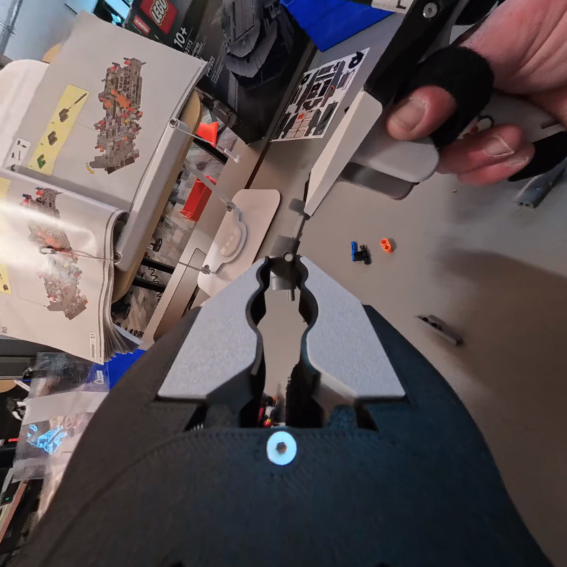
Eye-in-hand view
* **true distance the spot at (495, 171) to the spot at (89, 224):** 0.391 m.
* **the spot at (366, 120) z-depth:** 0.122 m.
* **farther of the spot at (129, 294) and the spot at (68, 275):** The spot at (129, 294).
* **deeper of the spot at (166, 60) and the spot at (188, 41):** The spot at (188, 41).
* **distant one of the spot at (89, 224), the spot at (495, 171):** The spot at (89, 224).
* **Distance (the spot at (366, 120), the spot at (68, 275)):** 0.376 m.
